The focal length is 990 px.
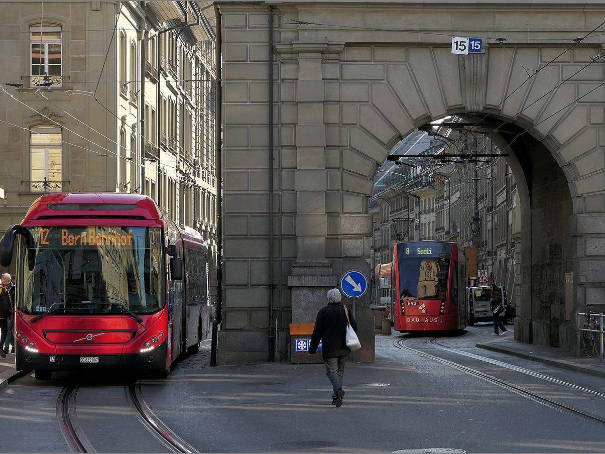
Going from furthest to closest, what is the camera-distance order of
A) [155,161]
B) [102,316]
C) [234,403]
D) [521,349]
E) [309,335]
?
[155,161]
[521,349]
[309,335]
[102,316]
[234,403]

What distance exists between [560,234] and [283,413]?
564 inches

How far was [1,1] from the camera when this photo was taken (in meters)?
35.0

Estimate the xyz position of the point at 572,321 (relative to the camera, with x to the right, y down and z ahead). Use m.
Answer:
(6.00, 2.11, 21.93)

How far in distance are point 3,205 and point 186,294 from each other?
1906 centimetres

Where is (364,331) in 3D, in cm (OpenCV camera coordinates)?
(132, 224, 2121)

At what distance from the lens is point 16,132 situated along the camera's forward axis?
39.2 metres

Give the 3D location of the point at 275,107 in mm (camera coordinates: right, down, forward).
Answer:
(-586, -2639, 21881)

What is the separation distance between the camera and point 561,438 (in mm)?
10356

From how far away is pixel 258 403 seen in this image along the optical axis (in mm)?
14106

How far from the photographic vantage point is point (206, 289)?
28360 millimetres

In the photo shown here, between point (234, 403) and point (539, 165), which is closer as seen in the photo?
point (234, 403)

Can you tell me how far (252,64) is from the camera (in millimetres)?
21816

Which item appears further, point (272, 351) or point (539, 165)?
point (539, 165)

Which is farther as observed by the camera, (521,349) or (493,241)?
(493,241)

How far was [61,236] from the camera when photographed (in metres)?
17.1

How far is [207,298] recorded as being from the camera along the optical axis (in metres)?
28.9

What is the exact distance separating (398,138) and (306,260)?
11.5 feet

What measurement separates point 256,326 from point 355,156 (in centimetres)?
430

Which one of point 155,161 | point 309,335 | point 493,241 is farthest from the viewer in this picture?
point 493,241

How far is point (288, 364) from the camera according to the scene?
68.0 ft

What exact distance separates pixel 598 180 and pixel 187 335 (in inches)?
391

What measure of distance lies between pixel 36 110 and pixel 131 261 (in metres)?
23.7
